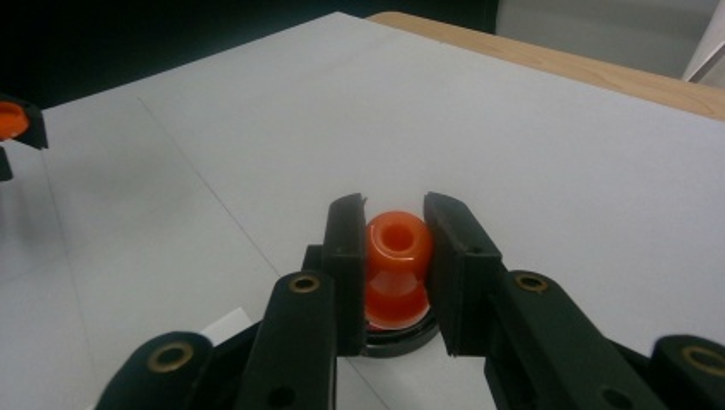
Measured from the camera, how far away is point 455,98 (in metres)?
0.319

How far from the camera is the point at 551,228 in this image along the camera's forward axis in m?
0.204

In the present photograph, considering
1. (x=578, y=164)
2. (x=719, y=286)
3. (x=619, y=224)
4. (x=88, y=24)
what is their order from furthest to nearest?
1. (x=88, y=24)
2. (x=578, y=164)
3. (x=619, y=224)
4. (x=719, y=286)

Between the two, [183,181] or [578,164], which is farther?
[183,181]

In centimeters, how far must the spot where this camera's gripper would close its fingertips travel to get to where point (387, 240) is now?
1.8

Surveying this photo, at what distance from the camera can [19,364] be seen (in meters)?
0.176

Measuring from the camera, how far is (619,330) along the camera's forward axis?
159 mm

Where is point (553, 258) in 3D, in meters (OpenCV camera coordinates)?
(0.098, 0.028, 0.189)

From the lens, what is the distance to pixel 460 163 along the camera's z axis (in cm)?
25.4

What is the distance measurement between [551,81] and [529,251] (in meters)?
0.205

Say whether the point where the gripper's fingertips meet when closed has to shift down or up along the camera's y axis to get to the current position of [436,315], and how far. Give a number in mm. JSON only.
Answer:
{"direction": "down", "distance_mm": 19}

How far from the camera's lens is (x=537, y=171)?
24.0 cm

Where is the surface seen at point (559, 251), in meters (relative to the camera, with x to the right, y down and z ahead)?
(0.103, 0.025, 0.192)

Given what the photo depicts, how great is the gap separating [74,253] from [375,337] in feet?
0.648

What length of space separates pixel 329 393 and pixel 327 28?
50.4 centimetres

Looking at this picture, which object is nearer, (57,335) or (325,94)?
(57,335)

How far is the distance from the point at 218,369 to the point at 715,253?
23.2 cm

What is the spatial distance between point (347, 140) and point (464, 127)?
9.0 cm

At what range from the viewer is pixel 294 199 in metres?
0.244

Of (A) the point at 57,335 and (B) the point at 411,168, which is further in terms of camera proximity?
(B) the point at 411,168

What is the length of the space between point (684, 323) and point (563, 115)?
0.175 m

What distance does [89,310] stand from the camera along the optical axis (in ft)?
0.638

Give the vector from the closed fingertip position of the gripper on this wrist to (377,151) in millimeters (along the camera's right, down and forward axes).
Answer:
(2, -46, 161)

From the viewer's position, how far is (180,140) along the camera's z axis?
1.027ft

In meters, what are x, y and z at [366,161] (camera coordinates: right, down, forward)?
(0.004, -0.031, 0.265)

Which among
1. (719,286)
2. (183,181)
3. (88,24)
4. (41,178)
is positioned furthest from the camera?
(88,24)

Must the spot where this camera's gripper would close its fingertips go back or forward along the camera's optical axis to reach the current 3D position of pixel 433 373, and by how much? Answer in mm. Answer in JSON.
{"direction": "forward", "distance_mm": 41}
